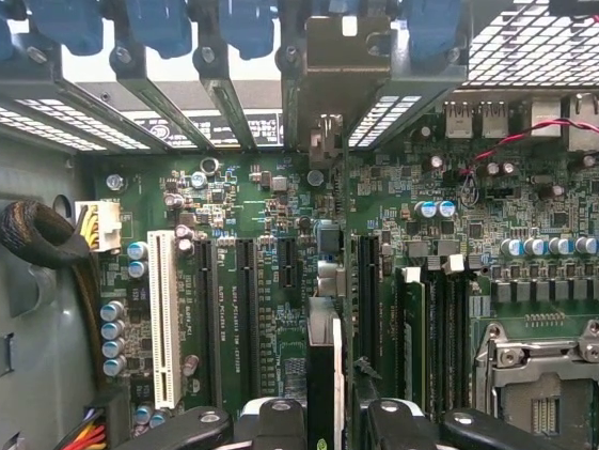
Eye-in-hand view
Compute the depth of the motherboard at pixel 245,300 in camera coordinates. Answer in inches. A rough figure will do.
8 inches, roughly.
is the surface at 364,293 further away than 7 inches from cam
Yes.
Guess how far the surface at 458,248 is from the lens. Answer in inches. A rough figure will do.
Close to 9 inches.
